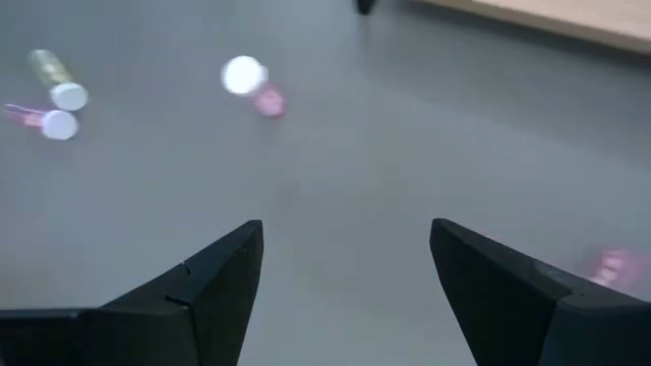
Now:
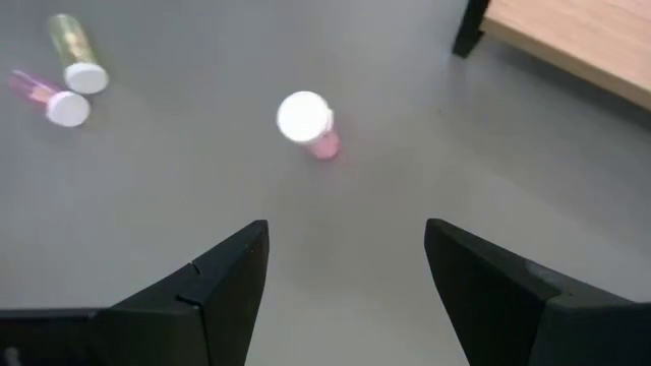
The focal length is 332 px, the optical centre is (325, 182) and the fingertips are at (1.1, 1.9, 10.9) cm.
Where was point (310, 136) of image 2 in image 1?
[251, 87]
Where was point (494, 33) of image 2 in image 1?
out of view
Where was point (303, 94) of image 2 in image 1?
[239, 59]
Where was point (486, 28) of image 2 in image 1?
out of view
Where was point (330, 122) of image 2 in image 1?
[265, 75]
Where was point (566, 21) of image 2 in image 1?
out of view
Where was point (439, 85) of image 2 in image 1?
[352, 40]
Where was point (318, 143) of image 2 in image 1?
[262, 98]
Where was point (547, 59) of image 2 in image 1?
out of view
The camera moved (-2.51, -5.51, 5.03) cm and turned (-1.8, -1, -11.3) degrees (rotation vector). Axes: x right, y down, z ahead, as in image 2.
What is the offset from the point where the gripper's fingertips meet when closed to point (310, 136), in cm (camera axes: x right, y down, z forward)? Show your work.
Same point in image 1: (251, 87)
Lens distortion: small
Without the rotation = (251, 87) rotated by (1.8, 1, 11.3) degrees = (277, 64)
Parallax in y = 64 - 136 = -72 px
Pixels from centre = 64 - 182 = -118 px
Depth = (focal length · move down - pixels from centre · move ahead) / parallax = (332 · (-5.51) - (-118) · 5.03) / (-72) = (-1829.32 - (-593.54)) / (-72) = -1235.78 / (-72) = 17.2 cm
Right of the camera = (x - centre x) · depth / focal length = (310 - 325) · 17.2 / 332 = -0.8 cm
Down from the camera = (y - centre y) · depth / focal length = (136 - 182) · 17.2 / 332 = -2.4 cm
Offset = (right, down, depth) - fingertips = (-0.8, -2.4, 17.2) - (1.1, 1.9, 10.9) = (-1.9, -4.3, 6.3) cm
Between the fingers? no
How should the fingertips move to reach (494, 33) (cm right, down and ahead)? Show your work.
Same point in image 1: out of view, so can't triangulate
Estimated depth ≈ 18.3 cm
Right of the camera ≈ 9.5 cm
Down from the camera ≈ -8.4 cm
Offset = (right, down, depth) - fingertips = (9.5, -8.4, 18.3) - (1.1, 1.9, 10.9) = (8.4, -10.3, 7.4) cm
Between the fingers? no
